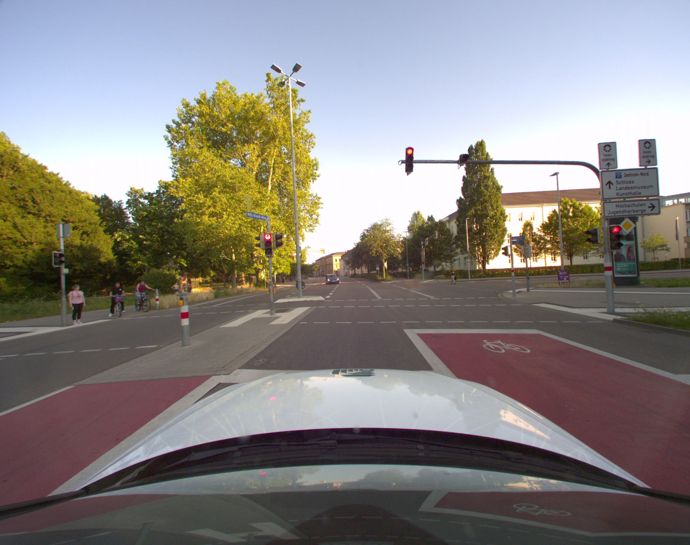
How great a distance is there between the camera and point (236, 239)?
1075 inches

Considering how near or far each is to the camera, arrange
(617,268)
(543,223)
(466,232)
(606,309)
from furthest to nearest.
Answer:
1. (543,223)
2. (466,232)
3. (617,268)
4. (606,309)

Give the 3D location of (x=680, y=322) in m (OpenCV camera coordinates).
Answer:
(8.29, 1.28, 6.46)

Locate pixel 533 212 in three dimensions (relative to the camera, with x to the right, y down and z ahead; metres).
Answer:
(36.48, -11.49, 51.41)

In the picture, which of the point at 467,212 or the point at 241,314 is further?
the point at 467,212

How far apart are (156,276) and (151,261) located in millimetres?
12993

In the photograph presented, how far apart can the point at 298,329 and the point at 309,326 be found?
40 cm

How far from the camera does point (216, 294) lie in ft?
70.7

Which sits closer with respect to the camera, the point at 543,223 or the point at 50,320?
the point at 50,320

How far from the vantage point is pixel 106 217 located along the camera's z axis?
156 ft

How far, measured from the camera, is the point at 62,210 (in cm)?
2691

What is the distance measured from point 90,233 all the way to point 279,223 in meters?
20.7

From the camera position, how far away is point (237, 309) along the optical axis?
43.8ft

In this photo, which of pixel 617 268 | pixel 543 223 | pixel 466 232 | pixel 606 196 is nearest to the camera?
pixel 606 196

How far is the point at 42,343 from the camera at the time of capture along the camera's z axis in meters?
7.72

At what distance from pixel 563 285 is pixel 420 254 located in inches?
1025

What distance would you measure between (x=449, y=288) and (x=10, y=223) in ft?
130

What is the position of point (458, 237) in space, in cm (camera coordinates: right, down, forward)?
(1847, -561, 4387)

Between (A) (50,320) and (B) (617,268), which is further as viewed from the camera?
(B) (617,268)

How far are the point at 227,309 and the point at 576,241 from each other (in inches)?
1830

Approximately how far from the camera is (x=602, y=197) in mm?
8835

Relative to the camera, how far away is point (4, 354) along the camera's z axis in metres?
6.55

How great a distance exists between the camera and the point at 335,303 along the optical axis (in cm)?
1353
